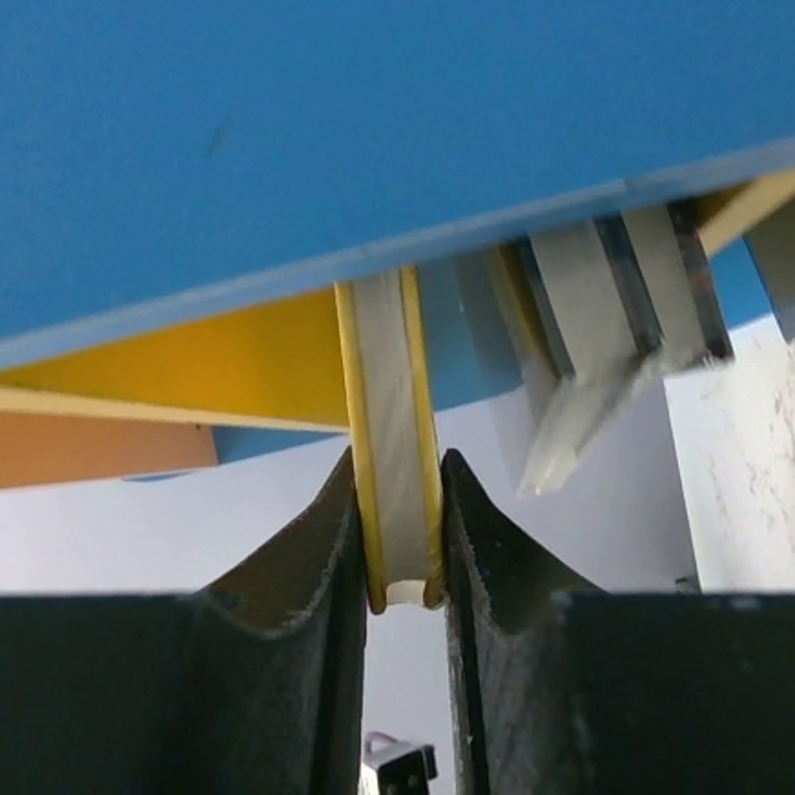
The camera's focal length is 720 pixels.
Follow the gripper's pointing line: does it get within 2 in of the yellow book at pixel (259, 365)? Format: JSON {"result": false}
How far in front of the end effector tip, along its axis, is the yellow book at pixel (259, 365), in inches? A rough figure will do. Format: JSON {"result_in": 4}
